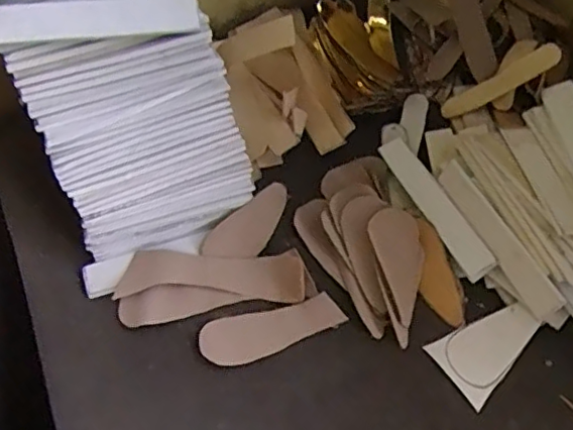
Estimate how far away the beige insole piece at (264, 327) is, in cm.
35.3
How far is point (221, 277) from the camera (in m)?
0.365
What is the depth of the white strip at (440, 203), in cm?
38.8
